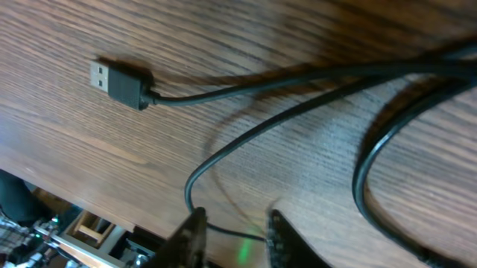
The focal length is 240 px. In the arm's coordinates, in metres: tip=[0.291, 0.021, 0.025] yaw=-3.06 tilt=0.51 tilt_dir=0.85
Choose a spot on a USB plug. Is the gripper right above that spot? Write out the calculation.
USB plug: pixel (118, 80)
Going straight down, the gripper lands at: (263, 159)
Offset right in the picture ~ -0.069 m
Offset up in the picture ~ 0.031 m
Picture right, in the arm's axes = (cos(yaw), sin(yaw)) = (cos(-3.06), sin(-3.06)) = (-0.997, -0.082)
Picture up, in the arm's axes = (-sin(yaw), cos(yaw)) = (0.082, -0.997)
Move = offset right * picture right + offset up * picture up = -0.069 * (-0.997, -0.082) + 0.031 * (0.082, -0.997) = (0.071, -0.025) m
Goal = tip + move = (0.291, 0.021) + (0.071, -0.025) = (0.362, -0.004) m
Length of the move = sqrt(0.071**2 + (-0.025)**2) = 0.075 m
Lined up (within 0.02 m)? 0.075 >= 0.02, so no
